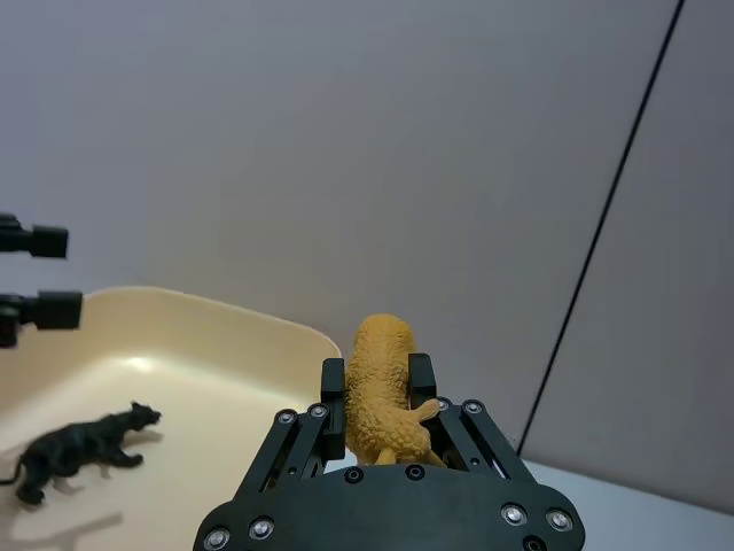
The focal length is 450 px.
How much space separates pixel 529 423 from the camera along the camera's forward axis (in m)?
0.451

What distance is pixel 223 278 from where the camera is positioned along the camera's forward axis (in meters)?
0.445

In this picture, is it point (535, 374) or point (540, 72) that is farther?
point (535, 374)

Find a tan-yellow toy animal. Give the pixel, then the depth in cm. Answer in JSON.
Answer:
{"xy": [384, 396], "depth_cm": 15.4}

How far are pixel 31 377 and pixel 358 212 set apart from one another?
0.308 meters

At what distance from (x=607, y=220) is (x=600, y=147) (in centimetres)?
6.4

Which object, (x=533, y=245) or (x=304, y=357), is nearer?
(x=533, y=245)

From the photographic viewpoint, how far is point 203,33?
36.7 cm

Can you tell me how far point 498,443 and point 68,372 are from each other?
0.417 meters

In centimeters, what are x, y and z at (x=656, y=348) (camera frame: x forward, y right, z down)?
(41.6, 26.7, 6.8)

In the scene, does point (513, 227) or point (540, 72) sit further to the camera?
point (513, 227)

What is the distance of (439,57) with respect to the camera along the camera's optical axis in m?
0.350

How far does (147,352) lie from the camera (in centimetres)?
46.0

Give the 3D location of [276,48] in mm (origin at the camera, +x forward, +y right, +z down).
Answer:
(362, -75, -183)

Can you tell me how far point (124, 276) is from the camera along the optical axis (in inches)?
18.11

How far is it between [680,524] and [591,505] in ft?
0.287

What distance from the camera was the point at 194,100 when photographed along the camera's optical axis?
0.386 metres

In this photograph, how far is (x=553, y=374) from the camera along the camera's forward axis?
0.432 m
